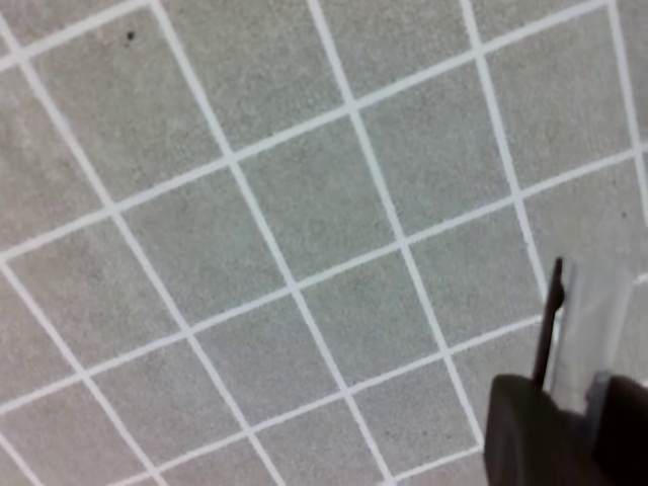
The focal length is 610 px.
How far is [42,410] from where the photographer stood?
21.6 cm

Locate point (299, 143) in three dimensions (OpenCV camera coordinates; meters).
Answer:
(-0.004, -0.035, 0.183)

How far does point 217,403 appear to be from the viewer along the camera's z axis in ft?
0.73

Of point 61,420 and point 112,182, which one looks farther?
point 61,420

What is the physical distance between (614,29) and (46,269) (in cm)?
18.3

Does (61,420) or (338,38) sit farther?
(61,420)

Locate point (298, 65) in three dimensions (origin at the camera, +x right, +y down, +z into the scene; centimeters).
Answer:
(-0.4, -5.5, 17.3)

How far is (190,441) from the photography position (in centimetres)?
22.8

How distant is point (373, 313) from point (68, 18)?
0.13 meters

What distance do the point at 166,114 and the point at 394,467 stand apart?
0.16m

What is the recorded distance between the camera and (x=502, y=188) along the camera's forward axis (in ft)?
0.64

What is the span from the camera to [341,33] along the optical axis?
0.17m

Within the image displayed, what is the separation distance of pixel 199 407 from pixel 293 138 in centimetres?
10.4

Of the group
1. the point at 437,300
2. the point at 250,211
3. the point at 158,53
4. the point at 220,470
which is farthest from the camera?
the point at 220,470

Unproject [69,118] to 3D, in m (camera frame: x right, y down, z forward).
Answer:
(-0.068, -0.040, 0.173)

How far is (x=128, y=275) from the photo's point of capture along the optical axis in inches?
7.74

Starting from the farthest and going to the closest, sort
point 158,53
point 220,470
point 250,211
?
point 220,470, point 250,211, point 158,53

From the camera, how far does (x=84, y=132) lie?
17.5 cm

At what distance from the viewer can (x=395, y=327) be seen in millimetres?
215

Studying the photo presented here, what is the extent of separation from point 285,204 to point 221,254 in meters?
0.03

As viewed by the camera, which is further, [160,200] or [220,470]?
[220,470]

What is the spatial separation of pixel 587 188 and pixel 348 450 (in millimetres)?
127

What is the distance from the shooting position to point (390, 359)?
221mm
